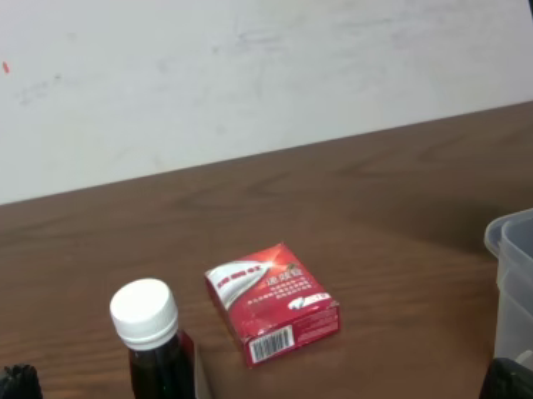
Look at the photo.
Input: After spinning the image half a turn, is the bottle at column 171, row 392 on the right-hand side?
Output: yes
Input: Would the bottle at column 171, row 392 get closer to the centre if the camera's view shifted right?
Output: no
